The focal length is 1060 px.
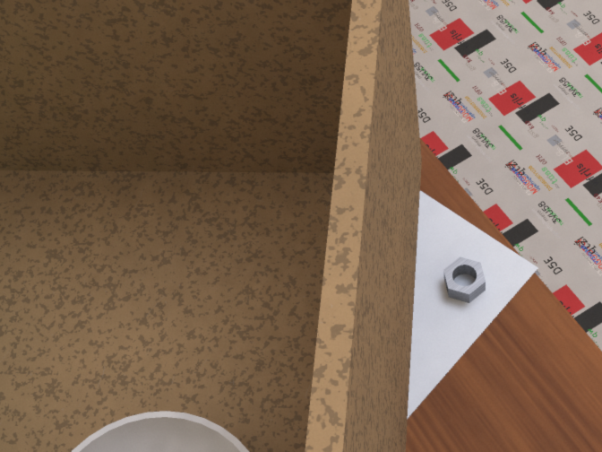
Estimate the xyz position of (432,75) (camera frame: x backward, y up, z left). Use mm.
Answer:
(-1649, 233, -204)

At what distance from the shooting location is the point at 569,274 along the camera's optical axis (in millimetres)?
1442

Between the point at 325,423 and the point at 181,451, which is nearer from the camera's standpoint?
the point at 325,423

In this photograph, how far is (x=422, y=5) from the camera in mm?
1725

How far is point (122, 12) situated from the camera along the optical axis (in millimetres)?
494

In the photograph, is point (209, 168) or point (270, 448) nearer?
point (270, 448)

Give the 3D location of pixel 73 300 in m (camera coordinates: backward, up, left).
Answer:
(-0.575, -0.041, 0.124)

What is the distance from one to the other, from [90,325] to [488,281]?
21.2 cm

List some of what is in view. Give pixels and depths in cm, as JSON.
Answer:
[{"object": "nut", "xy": [464, 268], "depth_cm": 54.7}]

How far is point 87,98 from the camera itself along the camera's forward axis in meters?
0.556

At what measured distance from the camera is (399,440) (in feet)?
1.558

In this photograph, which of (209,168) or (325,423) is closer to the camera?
(325,423)

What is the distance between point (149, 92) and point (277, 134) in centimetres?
7.2

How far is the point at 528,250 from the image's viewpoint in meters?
1.469

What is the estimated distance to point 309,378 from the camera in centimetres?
53.2

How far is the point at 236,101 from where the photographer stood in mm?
546

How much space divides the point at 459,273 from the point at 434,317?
1.07 inches

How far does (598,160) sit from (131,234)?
1.077 metres
